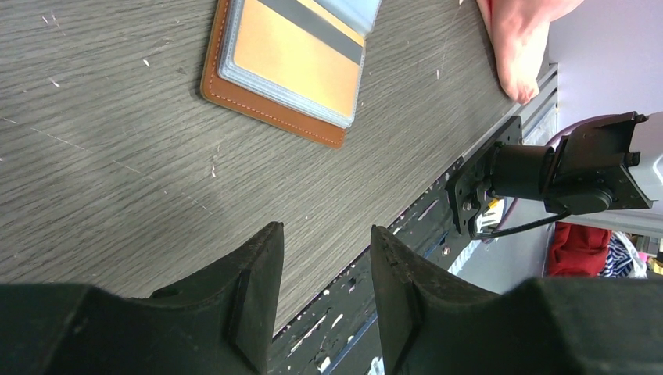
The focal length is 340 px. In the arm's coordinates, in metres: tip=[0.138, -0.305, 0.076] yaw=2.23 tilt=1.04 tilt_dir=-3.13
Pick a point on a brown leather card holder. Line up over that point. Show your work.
Brown leather card holder: pixel (228, 95)
Spot straight below the gripper: (249, 212)
Gap right in the picture: about -0.016 m
Gap up in the picture: about 0.062 m
Picture right, in the arm's axes = (cos(yaw), sin(yaw)) = (cos(2.23), sin(2.23)) = (-0.612, 0.790)
Picture up, in the arm's axes = (-sin(yaw), cos(yaw)) = (-0.790, -0.612)
Move = gap right * picture right + gap up * picture up = -0.016 * (-0.612, 0.790) + 0.062 * (-0.790, -0.612) = (-0.039, -0.051) m
Target = tip + move = (0.138, -0.305) + (-0.039, -0.051) = (0.099, -0.356) m
Distance to move = sqrt((-0.039)^2 + (-0.051)^2) = 0.064 m
Lined up before the move (within 0.02 m)? 0.064 >= 0.02, so no
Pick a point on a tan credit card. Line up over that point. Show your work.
Tan credit card: pixel (298, 47)
Spot straight below the gripper: (249, 212)
Gap right in the picture: about 0.021 m
Gap up in the picture: about 0.091 m
Picture right, in the arm's axes = (cos(yaw), sin(yaw)) = (cos(2.23), sin(2.23)) = (-0.612, 0.790)
Picture up, in the arm's axes = (-sin(yaw), cos(yaw)) = (-0.790, -0.612)
Move = gap right * picture right + gap up * picture up = 0.021 * (-0.612, 0.790) + 0.091 * (-0.790, -0.612) = (-0.085, -0.039) m
Target = tip + move = (0.138, -0.305) + (-0.085, -0.039) = (0.053, -0.344) m
Distance to move = sqrt((-0.085)^2 + (-0.039)^2) = 0.094 m
Lined up before the move (within 0.02 m)? 0.094 >= 0.02, so no
